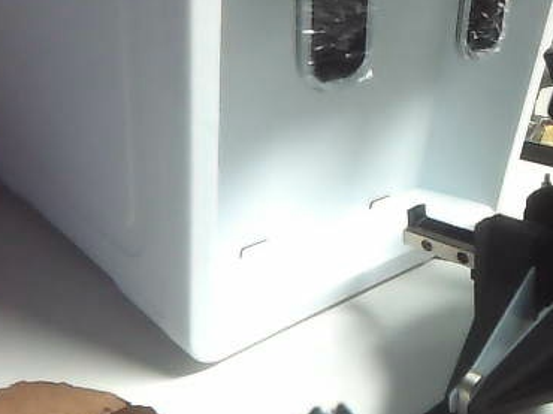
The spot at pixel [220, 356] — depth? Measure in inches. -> I'd estimate 13.0 in.
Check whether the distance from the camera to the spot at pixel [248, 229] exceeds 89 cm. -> No.
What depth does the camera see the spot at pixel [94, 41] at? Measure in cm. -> About 29.0 cm.
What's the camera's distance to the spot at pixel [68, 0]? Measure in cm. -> Around 29.7 cm.
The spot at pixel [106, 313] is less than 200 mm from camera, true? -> No.
